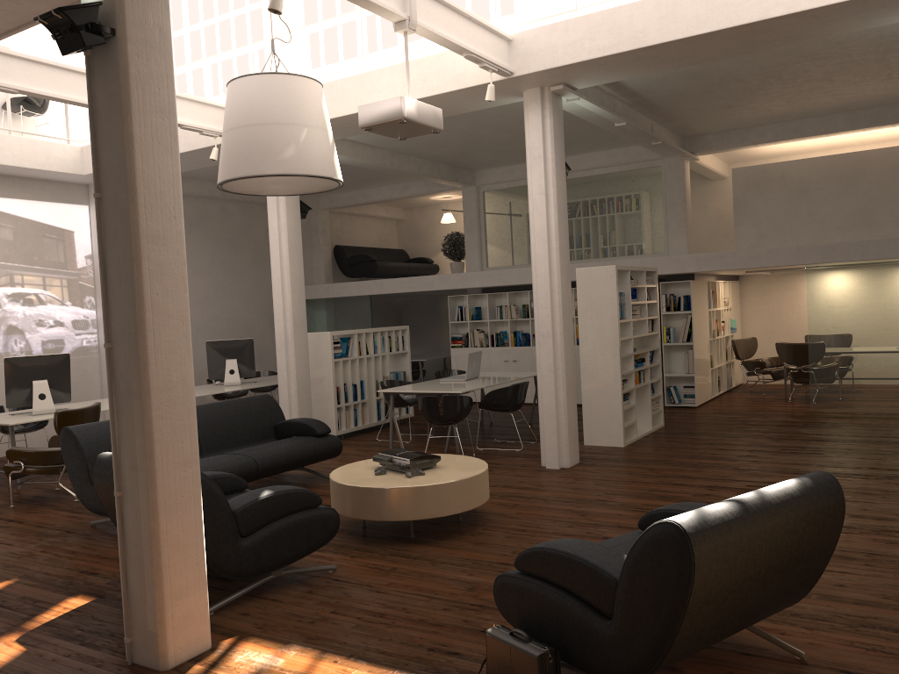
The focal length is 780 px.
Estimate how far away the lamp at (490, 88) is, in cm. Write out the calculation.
Edge pixels: (490, 71), (490, 101)
Physical size ≈ 36.2 cm
Size in pixels = 101 - 71 = 30 px
Depth = focal length * physical size / size in pixels = 780 * 36.2 / 30 = 941.2 cm
